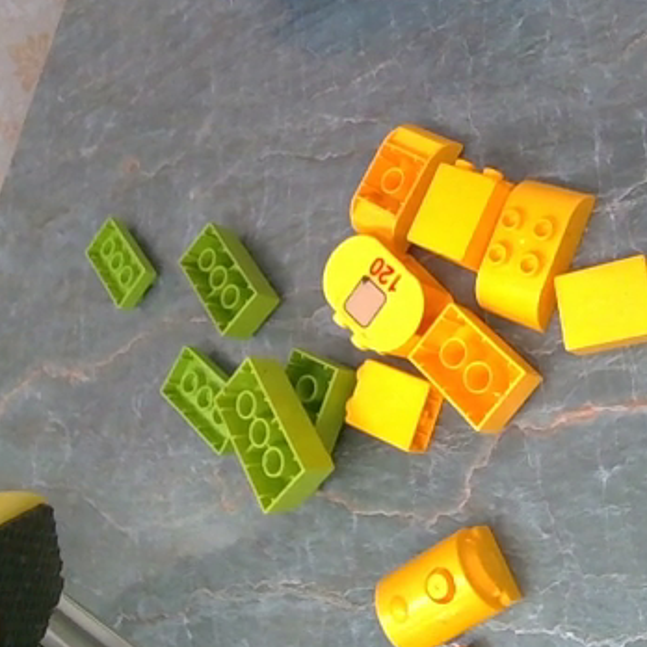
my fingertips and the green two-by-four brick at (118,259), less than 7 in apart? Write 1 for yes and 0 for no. 0
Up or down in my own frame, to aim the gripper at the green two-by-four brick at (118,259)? down
